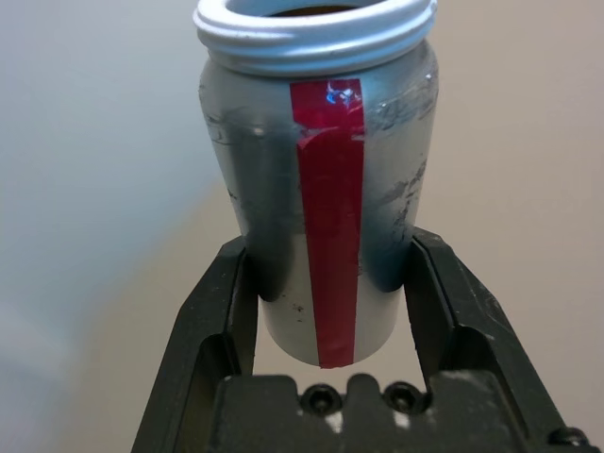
I'd like the distance from the camera to the uncapped bottle at [321, 189]. I need it in cm.
~8.5cm
Depth of the surface at [456, 285] from the viewer? I need it in cm.
~9.7cm
Give me the range from the camera to the surface at [402, 276]. I need it in cm.
~12.2cm
